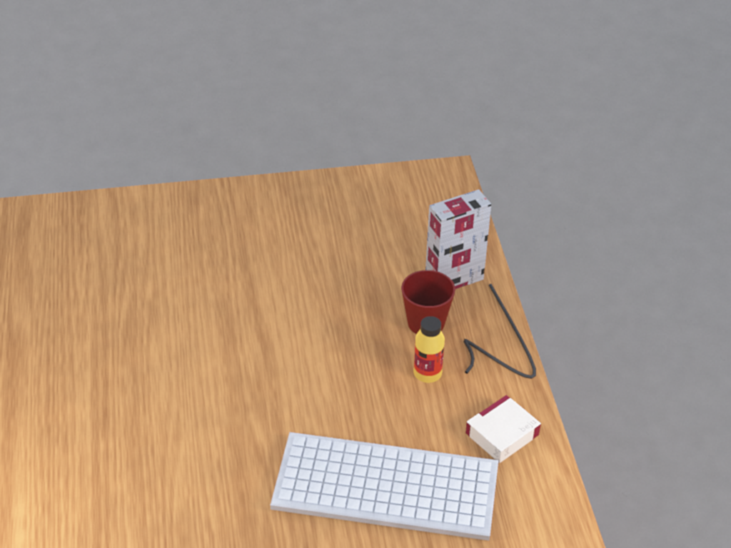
the keyboard at [387, 486] distance from lens = 1.8 m
the box at [502, 428] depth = 1.9 m
the point at [168, 464] z distance from camera = 1.8 m
lens-to-point at [706, 488] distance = 2.7 m
spatial distance the keyboard at [387, 486] to the point at [602, 485] = 1.0 m
spatial distance the cup at [427, 297] to the box at [502, 428] = 0.3 m
distance to the point at [435, 103] minus distance to the point at [446, 482] = 1.9 m
